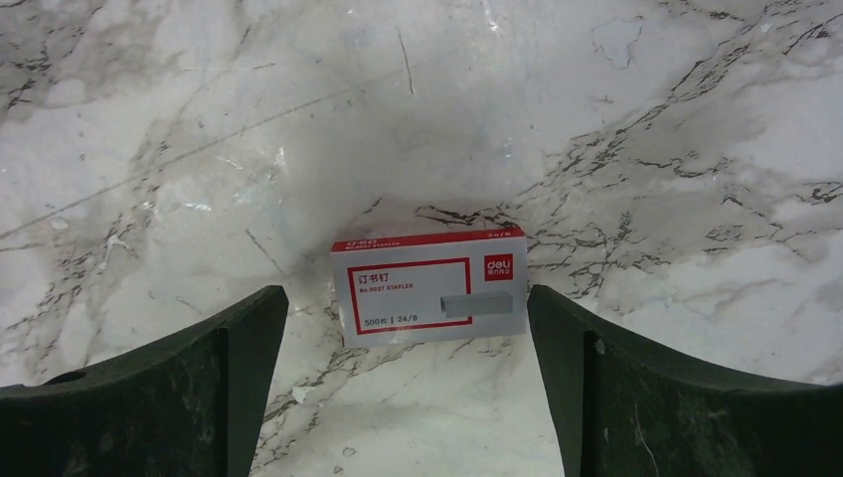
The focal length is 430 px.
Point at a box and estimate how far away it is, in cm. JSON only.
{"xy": [431, 287], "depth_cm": 15.6}
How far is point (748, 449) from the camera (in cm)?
5.3
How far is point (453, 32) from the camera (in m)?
0.136
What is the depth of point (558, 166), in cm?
15.2
